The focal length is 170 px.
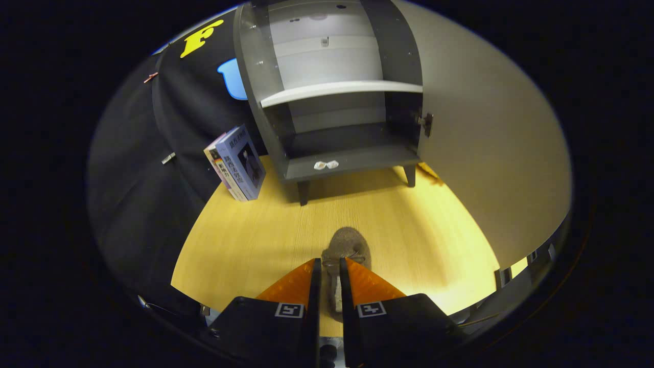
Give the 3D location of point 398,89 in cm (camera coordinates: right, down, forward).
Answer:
(12.8, -22.1, 24.3)

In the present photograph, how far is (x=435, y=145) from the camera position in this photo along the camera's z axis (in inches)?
10.93

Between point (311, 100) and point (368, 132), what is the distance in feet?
0.769

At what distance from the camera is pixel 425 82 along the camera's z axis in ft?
0.725

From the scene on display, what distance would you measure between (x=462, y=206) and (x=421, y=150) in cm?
22.9

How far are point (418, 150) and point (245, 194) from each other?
0.519 m

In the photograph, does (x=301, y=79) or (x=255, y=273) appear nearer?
(x=255, y=273)

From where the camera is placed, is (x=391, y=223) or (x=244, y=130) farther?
(x=244, y=130)

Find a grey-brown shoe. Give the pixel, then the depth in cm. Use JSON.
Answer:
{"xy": [347, 245], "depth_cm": 27.9}

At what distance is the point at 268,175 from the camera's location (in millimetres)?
589

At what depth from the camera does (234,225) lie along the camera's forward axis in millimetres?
421

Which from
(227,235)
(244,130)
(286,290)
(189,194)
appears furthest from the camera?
(189,194)

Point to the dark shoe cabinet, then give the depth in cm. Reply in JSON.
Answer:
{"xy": [332, 102], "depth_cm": 51.3}

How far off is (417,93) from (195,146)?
952mm

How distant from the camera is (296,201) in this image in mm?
468

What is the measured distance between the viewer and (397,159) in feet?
1.207

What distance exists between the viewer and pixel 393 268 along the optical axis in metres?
0.288

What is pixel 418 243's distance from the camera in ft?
1.043

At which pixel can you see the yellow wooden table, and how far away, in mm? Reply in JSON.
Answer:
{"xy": [246, 240], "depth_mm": 376}

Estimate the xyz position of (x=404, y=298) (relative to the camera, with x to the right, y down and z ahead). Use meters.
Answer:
(0.037, 0.062, 0.061)
